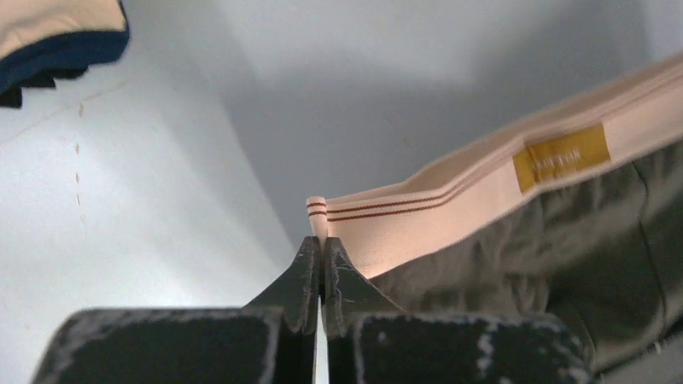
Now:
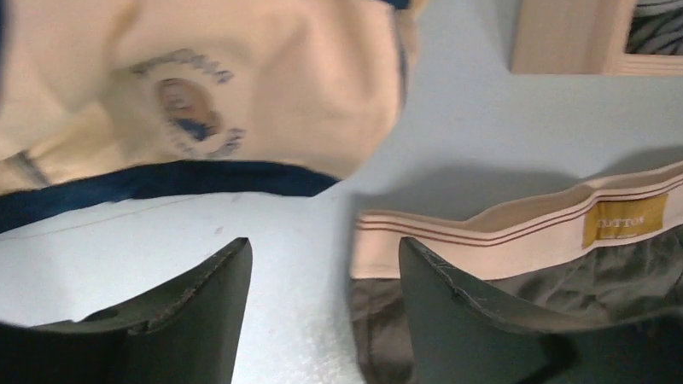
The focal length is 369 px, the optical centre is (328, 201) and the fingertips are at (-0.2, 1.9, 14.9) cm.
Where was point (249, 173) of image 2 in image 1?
[40, 53]
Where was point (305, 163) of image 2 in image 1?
[76, 21]
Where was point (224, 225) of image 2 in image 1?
[79, 141]
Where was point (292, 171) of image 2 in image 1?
[74, 40]
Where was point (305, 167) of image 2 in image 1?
[82, 29]
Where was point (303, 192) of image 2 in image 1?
[105, 57]
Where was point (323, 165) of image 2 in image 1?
[89, 15]
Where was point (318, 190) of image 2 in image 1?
[118, 51]
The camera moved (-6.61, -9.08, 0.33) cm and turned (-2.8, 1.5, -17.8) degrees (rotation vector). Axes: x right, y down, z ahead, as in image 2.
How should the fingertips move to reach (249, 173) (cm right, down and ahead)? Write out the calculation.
Match in image 1: (40, 53)
Lens distortion: small
With the camera's turn undone = (40, 53) rotated by (2.8, -1.5, 17.8) degrees = (81, -58)
Parallax in y = -58 - 173 = -231 px
Pixels from centre = -58 - 201 = -259 px
Depth = (focal length * move down - pixels from centre * move ahead) / parallax = (369 * (-9.08) - (-259) * 0.33) / (-231) = (-3350.52 - (-85.47)) / (-231) = -3265.05 / (-231) = 14.1 cm
Right of the camera = (x - centre x) * depth / focal length = (249 - 328) * 14.1 / 369 = -3.0 cm
Down from the camera = (y - centre y) * depth / focal length = (173 - 201) * 14.1 / 369 = -1.1 cm
Offset = (right, down, depth) - fingertips = (-3.0, -1.1, 14.1) - (-0.2, 1.9, 14.9) = (-2.8, -3.0, -0.8) cm
Between the fingers? no
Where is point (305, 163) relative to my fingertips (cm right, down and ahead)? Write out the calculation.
Match in image 1: (76, 21)
Lens distortion: small
With the camera's turn undone = (76, 21) rotated by (2.8, -1.5, 17.8) degrees = (127, -79)
Parallax in y = -79 - 163 = -242 px
Pixels from centre = -79 - 201 = -280 px
Depth = (focal length * move down - pixels from centre * move ahead) / parallax = (369 * (-9.08) - (-280) * 0.33) / (-242) = (-3350.52 - (-92.4)) / (-242) = -3258.12 / (-242) = 13.5 cm
Right of the camera = (x - centre x) * depth / focal length = (305 - 328) * 13.5 / 369 = -0.8 cm
Down from the camera = (y - centre y) * depth / focal length = (163 - 201) * 13.5 / 369 = -1.4 cm
Offset = (right, down, depth) - fingertips = (-0.8, -1.4, 13.5) - (-0.2, 1.9, 14.9) = (-0.6, -3.3, -1.4) cm
Between the fingers? no
